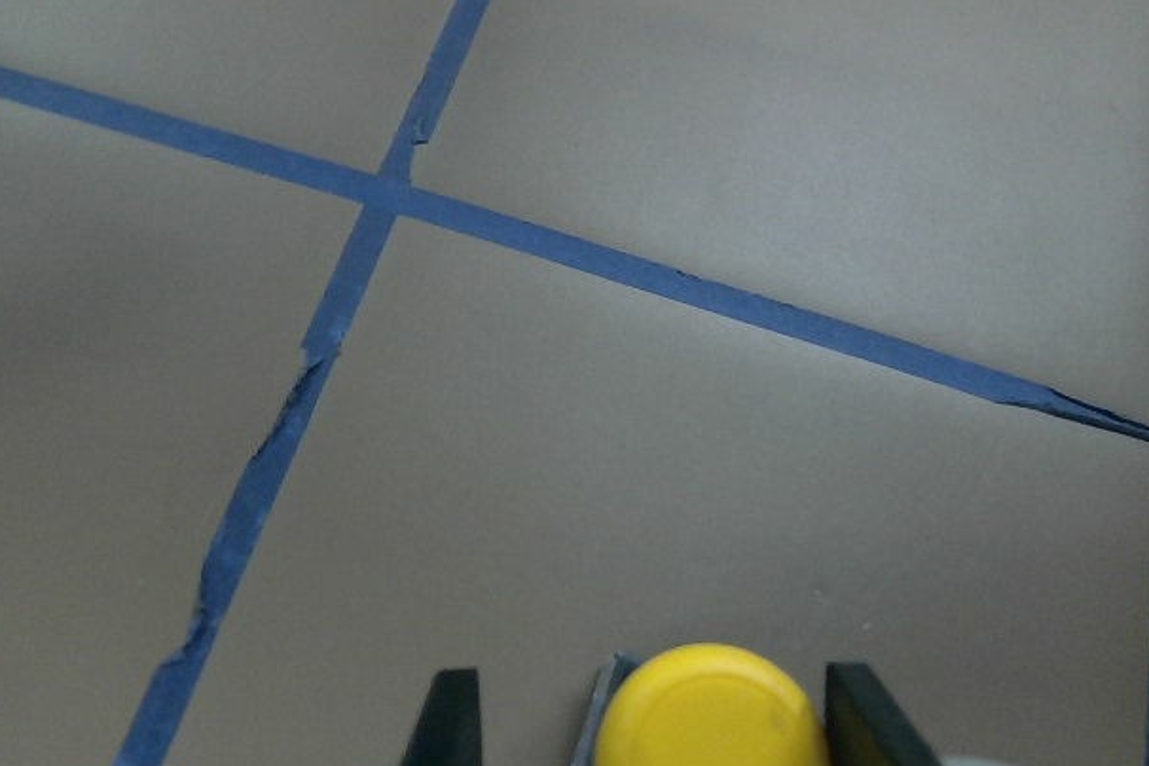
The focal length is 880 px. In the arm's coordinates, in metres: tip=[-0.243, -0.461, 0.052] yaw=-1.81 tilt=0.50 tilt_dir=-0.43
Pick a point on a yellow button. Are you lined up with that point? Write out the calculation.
Yellow button: at (713, 753)
Where the gripper would land: (650, 716)
Error right in the image ≈ 0.007 m
Error up in the image ≈ -0.007 m
Image right, in the arm's axes = (cos(yaw), sin(yaw)) = (cos(-1.81), sin(-1.81)) = (-0.237, -0.972)
Image up, in the arm's axes = (-sin(yaw), cos(yaw)) = (0.972, -0.237)
Move = error right × image right + error up × image up = 0.007 × (-0.237, -0.972) + (-0.007) × (0.972, -0.237) = (-0.008, -0.005) m
New position = tip + move = (-0.243, -0.461) + (-0.008, -0.005) = (-0.251, -0.466) m
Length of the move = √((-0.008)² + (-0.005)²) = 0.009 m
Lined up (within 0.02 m)? 0.009 < 0.02, so yes
